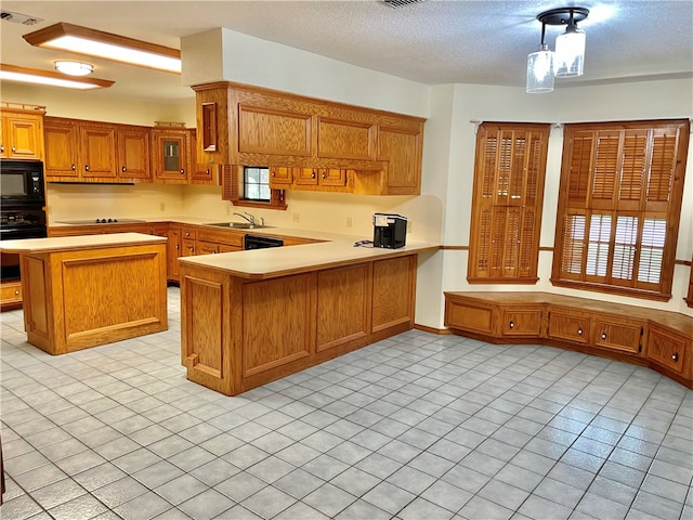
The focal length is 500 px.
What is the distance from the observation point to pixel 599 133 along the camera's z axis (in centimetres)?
481

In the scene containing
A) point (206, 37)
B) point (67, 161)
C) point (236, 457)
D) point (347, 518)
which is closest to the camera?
point (347, 518)

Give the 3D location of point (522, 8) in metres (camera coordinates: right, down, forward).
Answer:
(0.97, -1.38, 2.78)

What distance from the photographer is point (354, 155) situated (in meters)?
4.57

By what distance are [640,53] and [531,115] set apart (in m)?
1.37

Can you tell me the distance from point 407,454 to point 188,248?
4.90m

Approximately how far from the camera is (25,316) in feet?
15.5

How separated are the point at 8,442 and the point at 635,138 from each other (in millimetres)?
5380

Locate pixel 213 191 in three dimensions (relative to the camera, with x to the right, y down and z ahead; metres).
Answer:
(-1.97, -1.02, 7.51)

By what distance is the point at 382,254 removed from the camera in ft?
15.0

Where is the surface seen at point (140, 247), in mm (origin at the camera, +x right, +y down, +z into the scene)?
(-1977, -119, 4840)

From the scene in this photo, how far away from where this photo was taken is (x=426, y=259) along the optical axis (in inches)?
211

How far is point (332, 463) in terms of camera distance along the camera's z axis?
2.82 m

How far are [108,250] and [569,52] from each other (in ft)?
13.1

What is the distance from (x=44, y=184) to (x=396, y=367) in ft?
14.9

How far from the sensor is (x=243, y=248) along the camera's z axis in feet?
20.6

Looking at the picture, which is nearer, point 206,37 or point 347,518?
point 347,518

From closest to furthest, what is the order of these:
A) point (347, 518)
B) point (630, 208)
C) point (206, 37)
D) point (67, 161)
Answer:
point (347, 518) < point (206, 37) < point (630, 208) < point (67, 161)

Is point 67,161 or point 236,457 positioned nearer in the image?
point 236,457

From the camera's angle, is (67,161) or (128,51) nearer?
(128,51)

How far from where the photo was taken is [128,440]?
300 centimetres

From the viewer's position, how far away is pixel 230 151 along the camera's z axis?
3.54m

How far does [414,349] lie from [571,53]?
9.69 ft
